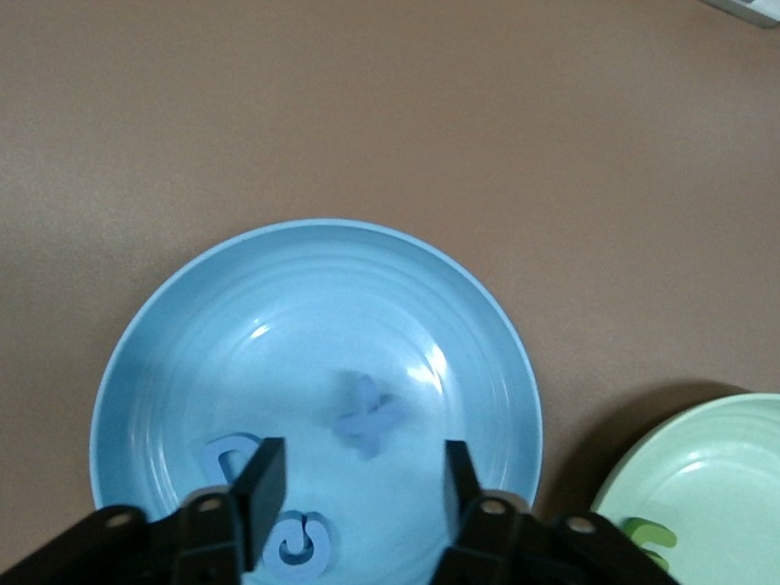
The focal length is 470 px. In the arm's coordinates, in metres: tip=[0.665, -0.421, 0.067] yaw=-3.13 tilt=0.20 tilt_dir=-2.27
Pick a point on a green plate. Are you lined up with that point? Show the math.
Green plate: pixel (700, 478)
Spot straight below the gripper: (355, 435)
Gap right in the picture ~ 0.183 m
Gap up in the picture ~ -0.031 m
Picture right, in the arm's axes = (cos(yaw), sin(yaw)) = (cos(-3.13), sin(-3.13)) = (-1.000, -0.012)
Picture up, in the arm's axes = (-sin(yaw), cos(yaw)) = (0.012, -1.000)
Move = gap right * picture right + gap up * picture up = 0.183 * (-1.000, -0.012) + (-0.031) * (0.012, -1.000) = (-0.183, 0.029) m
New position = tip + move = (0.665, -0.421) + (-0.183, 0.029) = (0.482, -0.392) m
Distance to move = sqrt((-0.183)**2 + 0.029**2) = 0.185 m
Lined up (within 0.02 m)? 0.185 >= 0.02, so no
